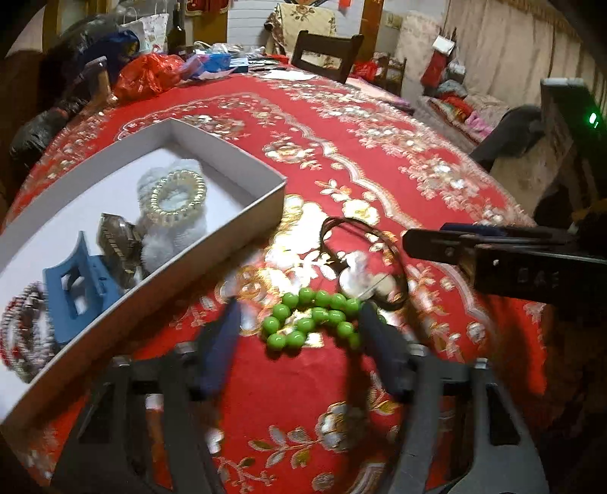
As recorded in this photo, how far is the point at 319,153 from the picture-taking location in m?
0.245

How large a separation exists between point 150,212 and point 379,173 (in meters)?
0.217

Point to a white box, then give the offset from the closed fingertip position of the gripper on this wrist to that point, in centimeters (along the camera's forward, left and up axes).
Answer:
(243, 236), offset (1.4, 3.6, 4.2)

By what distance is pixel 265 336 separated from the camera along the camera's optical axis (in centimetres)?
11.9

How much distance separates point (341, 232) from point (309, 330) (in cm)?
8.0

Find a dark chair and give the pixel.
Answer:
(326,57)

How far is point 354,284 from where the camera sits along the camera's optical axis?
13.9 cm

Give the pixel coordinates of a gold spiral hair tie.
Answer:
[176,201]

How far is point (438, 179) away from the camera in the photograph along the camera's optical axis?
9.76 inches

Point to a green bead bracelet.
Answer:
(317, 318)

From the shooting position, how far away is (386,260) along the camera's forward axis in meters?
0.160

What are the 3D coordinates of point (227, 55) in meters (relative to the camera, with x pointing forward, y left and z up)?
(0.494, 0.216, 0.574)

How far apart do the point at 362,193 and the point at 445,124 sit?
2.630m

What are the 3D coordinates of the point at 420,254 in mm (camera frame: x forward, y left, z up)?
(131, -74, -4)

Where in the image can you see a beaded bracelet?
[23,334]

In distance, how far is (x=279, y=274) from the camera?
146 mm

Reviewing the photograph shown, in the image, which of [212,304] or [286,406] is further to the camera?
[212,304]

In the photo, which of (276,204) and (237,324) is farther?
(276,204)

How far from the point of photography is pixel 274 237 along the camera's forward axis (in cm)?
16.4

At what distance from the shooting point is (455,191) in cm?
23.6

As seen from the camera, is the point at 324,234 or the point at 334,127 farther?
the point at 334,127

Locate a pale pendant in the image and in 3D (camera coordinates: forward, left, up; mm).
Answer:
(359, 276), at (142, -37, -17)

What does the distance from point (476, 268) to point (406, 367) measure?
0.166 feet
